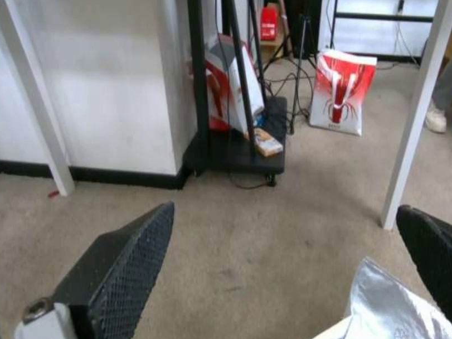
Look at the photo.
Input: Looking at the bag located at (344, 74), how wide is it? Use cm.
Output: ~25.9 centimeters
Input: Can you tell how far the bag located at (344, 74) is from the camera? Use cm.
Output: ~138.8 centimeters
